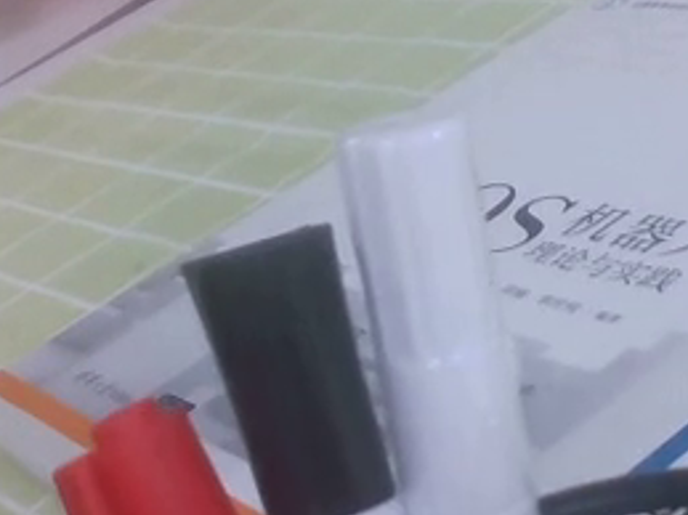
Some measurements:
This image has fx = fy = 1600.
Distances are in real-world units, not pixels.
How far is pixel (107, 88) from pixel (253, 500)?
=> 49.4 cm
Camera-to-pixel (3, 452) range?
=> 48.7 cm
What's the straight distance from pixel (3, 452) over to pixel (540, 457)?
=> 21.9 cm
